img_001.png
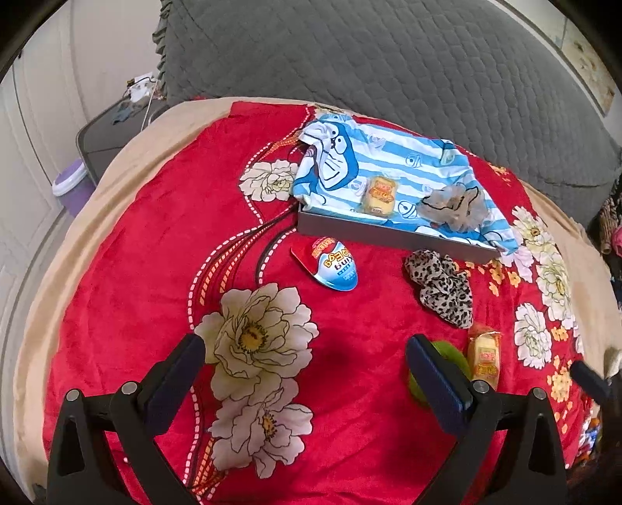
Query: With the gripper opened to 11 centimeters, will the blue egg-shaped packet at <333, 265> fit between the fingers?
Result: yes
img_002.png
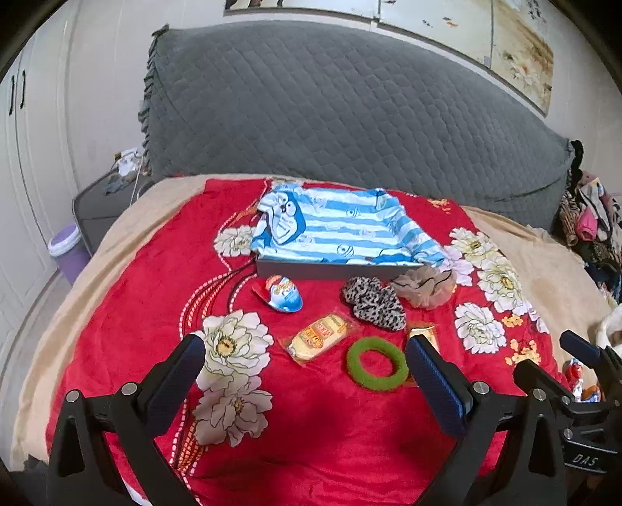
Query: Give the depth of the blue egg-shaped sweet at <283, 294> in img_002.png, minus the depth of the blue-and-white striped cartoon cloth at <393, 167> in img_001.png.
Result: -6 centimeters
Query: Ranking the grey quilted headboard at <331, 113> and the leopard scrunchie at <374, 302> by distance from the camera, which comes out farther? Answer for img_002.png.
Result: the grey quilted headboard
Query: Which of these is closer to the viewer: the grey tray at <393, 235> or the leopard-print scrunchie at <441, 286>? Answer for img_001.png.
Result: the leopard-print scrunchie
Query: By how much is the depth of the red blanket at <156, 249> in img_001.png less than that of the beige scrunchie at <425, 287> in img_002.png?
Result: 9 centimeters
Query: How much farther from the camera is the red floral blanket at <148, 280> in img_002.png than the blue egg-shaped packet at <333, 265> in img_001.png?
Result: 10 centimeters
